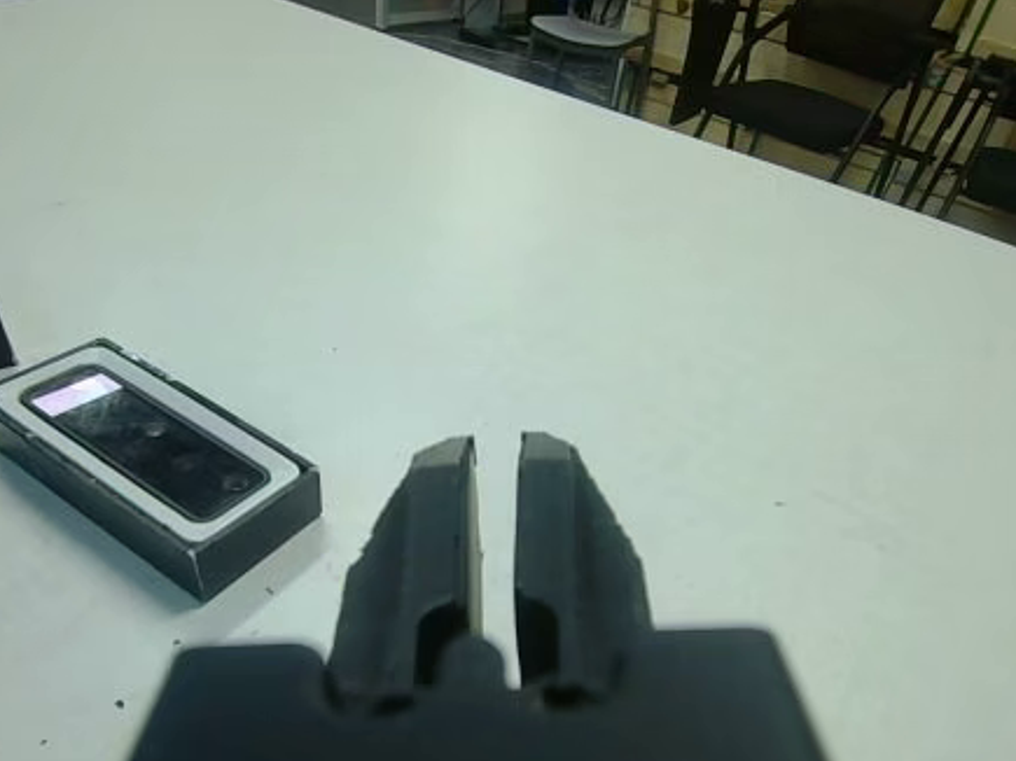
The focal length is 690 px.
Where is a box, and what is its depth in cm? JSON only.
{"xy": [197, 552], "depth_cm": 19.1}
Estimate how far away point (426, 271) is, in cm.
37.0
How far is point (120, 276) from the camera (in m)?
0.329
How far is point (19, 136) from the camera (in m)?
0.430
